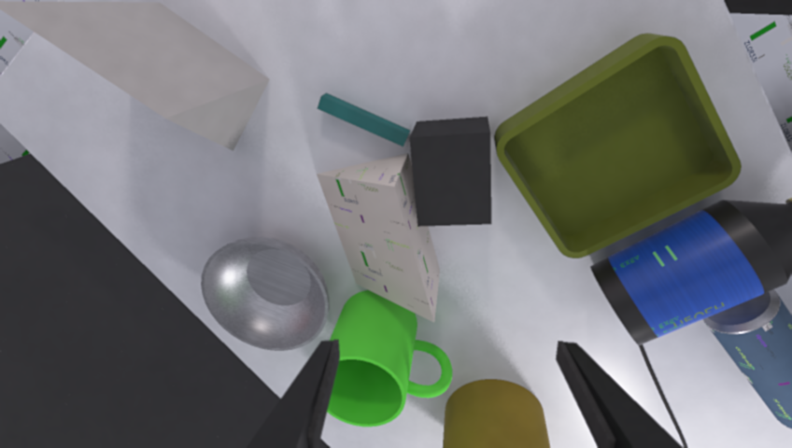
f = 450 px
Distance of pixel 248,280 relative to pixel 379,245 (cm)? 16.2
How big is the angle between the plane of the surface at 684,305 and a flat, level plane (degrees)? 3
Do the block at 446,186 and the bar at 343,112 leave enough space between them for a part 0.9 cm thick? No.
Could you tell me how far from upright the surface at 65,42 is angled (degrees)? 0
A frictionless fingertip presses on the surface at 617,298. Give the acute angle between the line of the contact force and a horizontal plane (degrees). 47
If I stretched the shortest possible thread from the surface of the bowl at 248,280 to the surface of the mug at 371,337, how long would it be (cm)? 0.9
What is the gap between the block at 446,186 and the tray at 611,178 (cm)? 0.4
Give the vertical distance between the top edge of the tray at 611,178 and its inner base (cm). 2.8
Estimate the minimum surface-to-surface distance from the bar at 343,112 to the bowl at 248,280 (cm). 11.7
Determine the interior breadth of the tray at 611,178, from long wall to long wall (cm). 10.6
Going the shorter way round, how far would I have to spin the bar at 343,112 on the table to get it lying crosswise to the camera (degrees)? 22
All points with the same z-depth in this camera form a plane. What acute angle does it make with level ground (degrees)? 27
